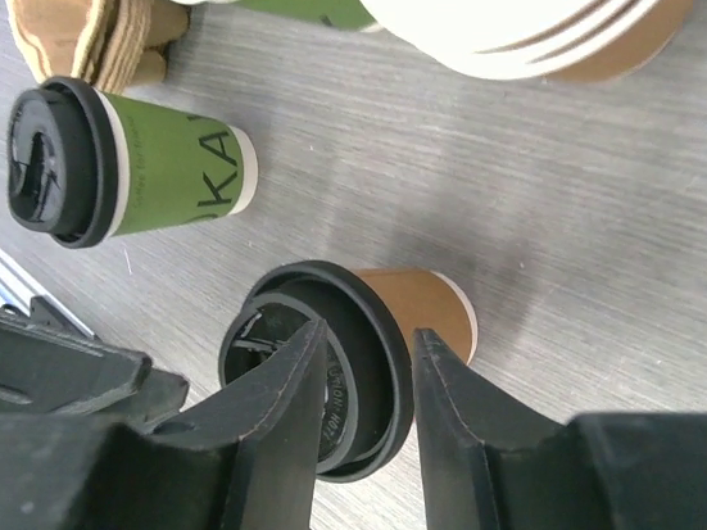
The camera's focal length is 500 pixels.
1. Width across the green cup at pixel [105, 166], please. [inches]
approximately 3.0 in
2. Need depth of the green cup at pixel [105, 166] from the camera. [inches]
approximately 9.4 in
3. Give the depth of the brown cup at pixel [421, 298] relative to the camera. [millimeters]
approximately 215 mm
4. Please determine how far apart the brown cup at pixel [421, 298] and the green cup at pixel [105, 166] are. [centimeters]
approximately 16.3 cm
